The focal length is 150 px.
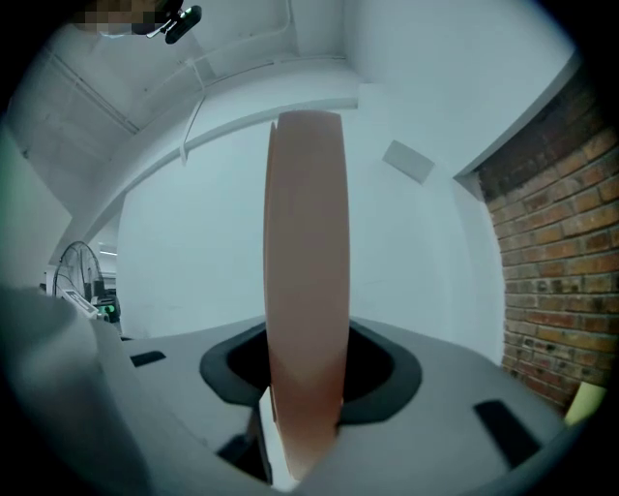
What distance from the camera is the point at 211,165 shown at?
729 millimetres

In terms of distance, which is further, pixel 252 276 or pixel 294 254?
pixel 252 276

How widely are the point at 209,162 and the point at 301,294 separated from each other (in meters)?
1.070

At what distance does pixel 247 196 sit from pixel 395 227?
70.0 centimetres

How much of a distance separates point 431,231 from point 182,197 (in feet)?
4.516

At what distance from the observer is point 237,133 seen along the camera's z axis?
2.502 feet

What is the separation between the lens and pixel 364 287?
54.4cm

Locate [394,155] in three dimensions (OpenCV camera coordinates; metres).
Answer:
(0.392, -0.421, 0.566)

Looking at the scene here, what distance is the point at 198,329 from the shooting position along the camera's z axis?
568mm

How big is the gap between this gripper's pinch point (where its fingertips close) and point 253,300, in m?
0.553

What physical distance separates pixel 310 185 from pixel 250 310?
2.090ft

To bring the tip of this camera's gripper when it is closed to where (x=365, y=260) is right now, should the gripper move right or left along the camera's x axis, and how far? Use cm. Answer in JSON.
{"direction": "right", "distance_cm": 22.6}

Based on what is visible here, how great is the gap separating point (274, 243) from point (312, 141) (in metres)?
0.061

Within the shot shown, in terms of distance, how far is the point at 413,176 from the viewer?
0.589m

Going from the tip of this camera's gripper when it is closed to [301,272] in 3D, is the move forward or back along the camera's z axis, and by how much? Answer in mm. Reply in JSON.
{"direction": "back", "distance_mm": 41}

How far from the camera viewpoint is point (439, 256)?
524 millimetres

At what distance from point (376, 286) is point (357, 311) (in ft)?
0.411

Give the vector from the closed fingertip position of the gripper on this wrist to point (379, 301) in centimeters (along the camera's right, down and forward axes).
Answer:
(28.1, 17.0, 42.0)

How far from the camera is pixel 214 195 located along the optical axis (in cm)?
68.6

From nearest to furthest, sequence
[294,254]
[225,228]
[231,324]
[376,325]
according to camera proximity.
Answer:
[294,254] → [376,325] → [231,324] → [225,228]

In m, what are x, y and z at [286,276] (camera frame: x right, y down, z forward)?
(-0.011, 0.014, 0.065)

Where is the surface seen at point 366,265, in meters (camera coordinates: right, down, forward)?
(0.222, 0.082, 0.558)

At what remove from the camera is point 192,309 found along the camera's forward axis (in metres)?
0.589

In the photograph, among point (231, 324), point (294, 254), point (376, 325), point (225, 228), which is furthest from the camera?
point (225, 228)

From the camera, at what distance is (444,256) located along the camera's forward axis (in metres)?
0.518

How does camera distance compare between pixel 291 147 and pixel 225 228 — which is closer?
pixel 291 147

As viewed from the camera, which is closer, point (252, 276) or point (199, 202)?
point (252, 276)
